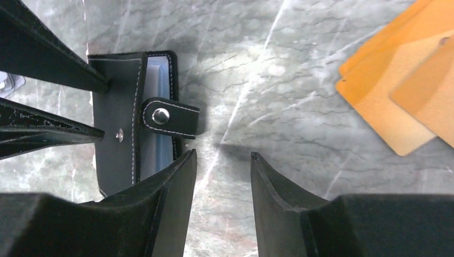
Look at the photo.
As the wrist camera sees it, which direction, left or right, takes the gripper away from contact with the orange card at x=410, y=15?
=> left
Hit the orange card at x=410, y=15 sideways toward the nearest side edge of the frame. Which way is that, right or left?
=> right
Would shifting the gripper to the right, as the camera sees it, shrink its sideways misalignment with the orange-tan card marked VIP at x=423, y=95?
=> yes
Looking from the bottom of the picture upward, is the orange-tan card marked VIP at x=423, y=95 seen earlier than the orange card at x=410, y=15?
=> yes
